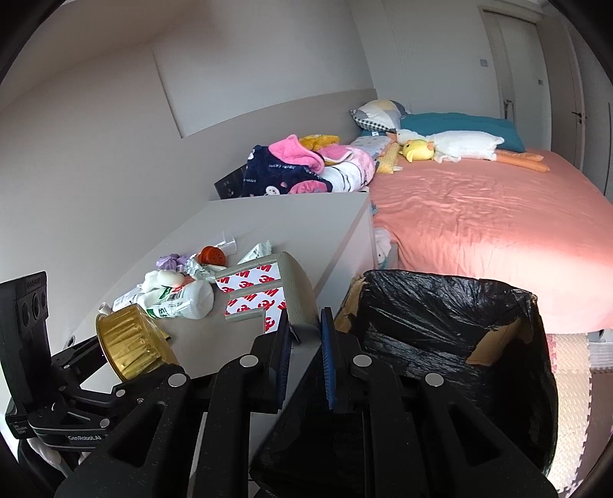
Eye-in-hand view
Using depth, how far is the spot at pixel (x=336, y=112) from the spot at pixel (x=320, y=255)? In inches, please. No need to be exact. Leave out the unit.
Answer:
57
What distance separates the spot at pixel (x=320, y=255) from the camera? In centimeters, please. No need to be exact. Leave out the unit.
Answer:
32
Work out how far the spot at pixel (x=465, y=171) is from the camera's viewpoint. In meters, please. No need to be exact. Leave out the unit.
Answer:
1.01
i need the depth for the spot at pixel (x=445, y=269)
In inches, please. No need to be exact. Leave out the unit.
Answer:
29
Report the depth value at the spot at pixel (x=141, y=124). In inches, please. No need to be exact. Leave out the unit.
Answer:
17
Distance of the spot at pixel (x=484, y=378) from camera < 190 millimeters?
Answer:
nope
